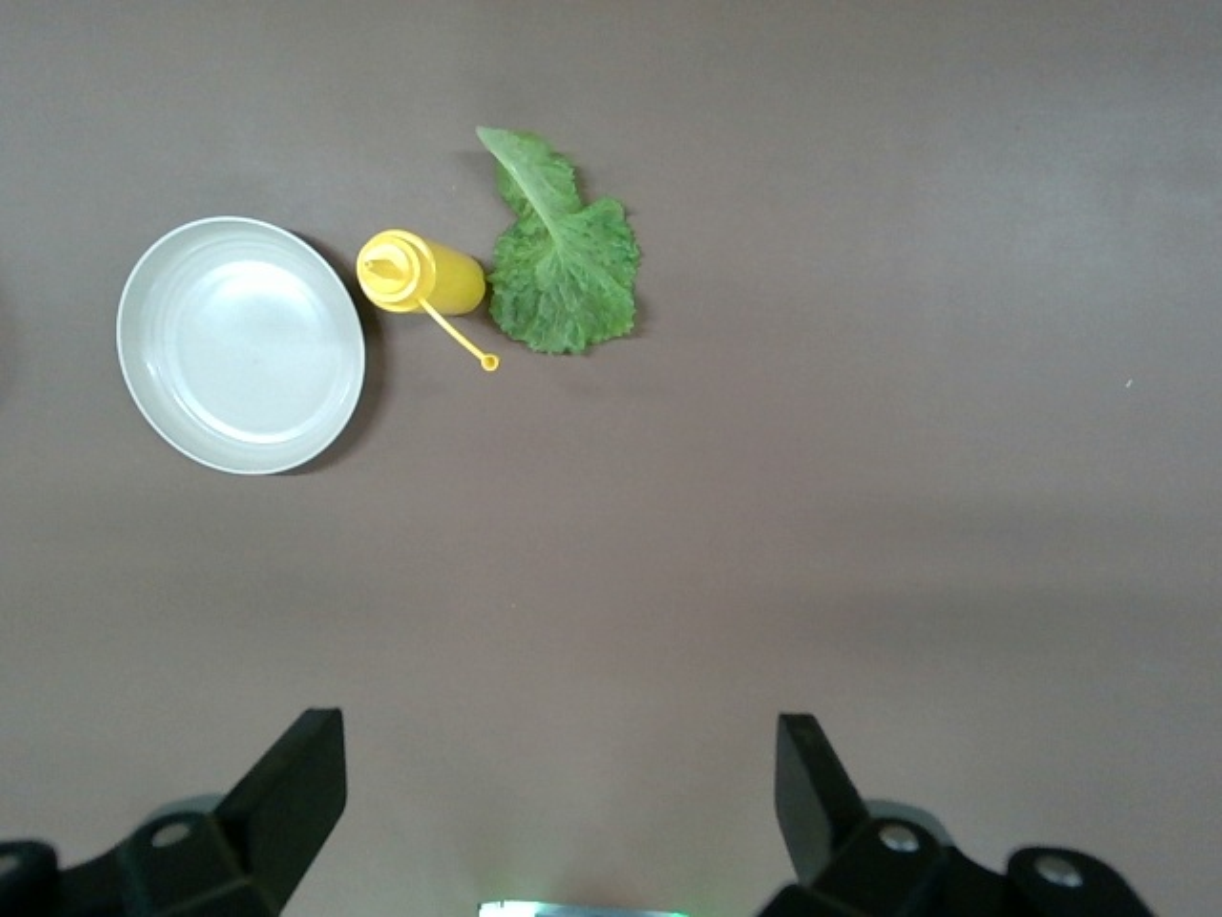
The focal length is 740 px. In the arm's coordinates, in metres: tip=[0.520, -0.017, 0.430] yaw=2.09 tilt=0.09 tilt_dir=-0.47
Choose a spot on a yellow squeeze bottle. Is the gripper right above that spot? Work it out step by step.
Yellow squeeze bottle: pixel (422, 272)
Where the gripper would land: (636, 447)
Offset right in the image ≈ -0.120 m
Offset up in the image ≈ 0.126 m
Image right, in the arm's axes = (cos(yaw), sin(yaw)) = (cos(2.09), sin(2.09)) = (-0.496, 0.868)
Image up, in the arm's axes = (-sin(yaw), cos(yaw)) = (-0.868, -0.496)
Move = offset right * image right + offset up * image up = -0.120 * (-0.496, 0.868) + 0.126 * (-0.868, -0.496) = (-0.050, -0.167) m
Goal = tip + move = (0.520, -0.017) + (-0.050, -0.167) = (0.470, -0.184) m
Distance to move = sqrt((-0.050)^2 + (-0.167)^2) = 0.174 m
Lined up (within 0.02 m)? 0.174 >= 0.02, so no
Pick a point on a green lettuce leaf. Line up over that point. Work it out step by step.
Green lettuce leaf: pixel (558, 256)
Where the gripper would land: (636, 447)
Offset right in the image ≈ -0.056 m
Offset up in the image ≈ 0.146 m
Image right, in the arm's axes = (cos(yaw), sin(yaw)) = (cos(2.09), sin(2.09)) = (-0.496, 0.868)
Image up, in the arm's axes = (-sin(yaw), cos(yaw)) = (-0.868, -0.496)
Move = offset right * image right + offset up * image up = -0.056 * (-0.496, 0.868) + 0.146 * (-0.868, -0.496) = (-0.099, -0.121) m
Goal = tip + move = (0.520, -0.017) + (-0.099, -0.121) = (0.421, -0.138) m
Distance to move = sqrt((-0.099)^2 + (-0.121)^2) = 0.156 m
Lined up before moving (within 0.02 m)? 0.156 >= 0.02, so no
